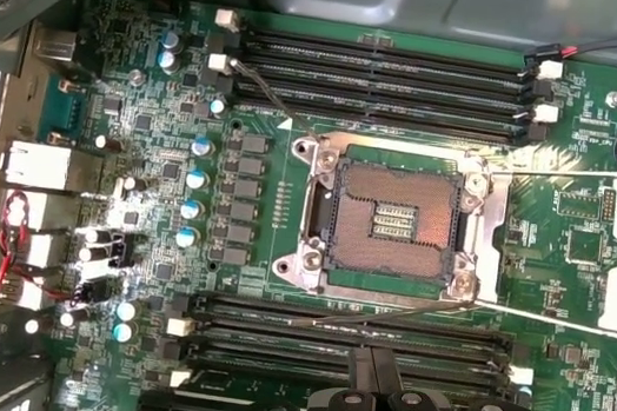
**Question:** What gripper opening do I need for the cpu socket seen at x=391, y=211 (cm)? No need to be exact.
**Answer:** Roughly 8cm.

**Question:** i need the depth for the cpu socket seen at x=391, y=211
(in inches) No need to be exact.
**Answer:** Roughly 9in.

